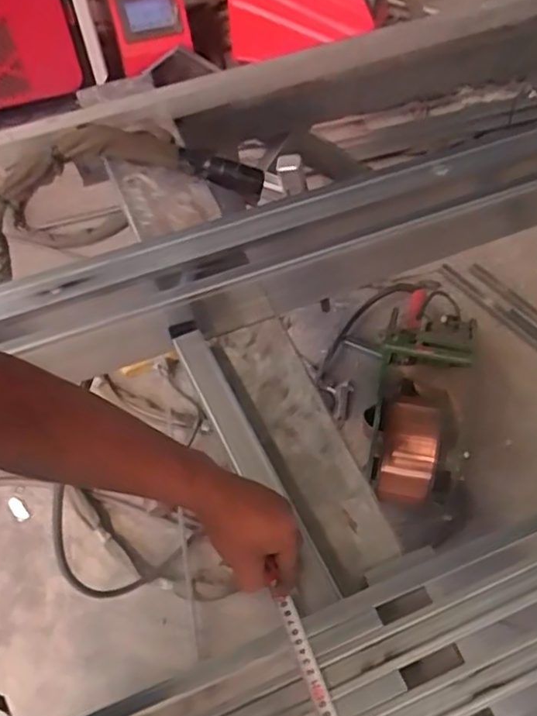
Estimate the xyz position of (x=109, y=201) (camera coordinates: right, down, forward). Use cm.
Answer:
(-54.2, -53.4, 221.7)

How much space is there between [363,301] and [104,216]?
3.146ft

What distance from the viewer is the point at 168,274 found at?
97.6cm

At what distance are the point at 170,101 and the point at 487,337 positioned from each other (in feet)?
3.487

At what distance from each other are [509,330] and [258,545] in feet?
4.830

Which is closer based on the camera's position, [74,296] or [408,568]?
[408,568]

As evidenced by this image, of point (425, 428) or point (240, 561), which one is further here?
point (425, 428)

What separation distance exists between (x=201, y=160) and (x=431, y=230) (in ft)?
1.412

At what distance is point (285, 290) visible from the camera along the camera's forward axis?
36.30 inches

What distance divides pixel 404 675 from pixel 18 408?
42.9 cm

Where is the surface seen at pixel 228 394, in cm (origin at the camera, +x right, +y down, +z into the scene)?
(-5.1, 4.8, 81.4)

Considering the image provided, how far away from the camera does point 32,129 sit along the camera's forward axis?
120.1 cm

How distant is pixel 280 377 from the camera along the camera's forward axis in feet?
2.803

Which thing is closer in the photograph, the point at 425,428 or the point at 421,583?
the point at 421,583

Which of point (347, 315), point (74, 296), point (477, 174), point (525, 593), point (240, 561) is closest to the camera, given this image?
point (240, 561)

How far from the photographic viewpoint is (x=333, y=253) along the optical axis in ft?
2.936

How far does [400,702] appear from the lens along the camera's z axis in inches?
21.99

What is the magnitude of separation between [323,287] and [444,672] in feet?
1.844

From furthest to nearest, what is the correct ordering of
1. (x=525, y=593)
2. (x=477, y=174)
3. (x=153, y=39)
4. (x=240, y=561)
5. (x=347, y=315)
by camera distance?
(x=153, y=39), (x=347, y=315), (x=477, y=174), (x=525, y=593), (x=240, y=561)

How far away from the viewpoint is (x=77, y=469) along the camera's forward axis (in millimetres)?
482

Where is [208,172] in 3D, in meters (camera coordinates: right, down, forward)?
(-0.103, -0.325, 1.133)

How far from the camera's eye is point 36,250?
217.5 cm

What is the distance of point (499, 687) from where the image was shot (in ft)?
1.838
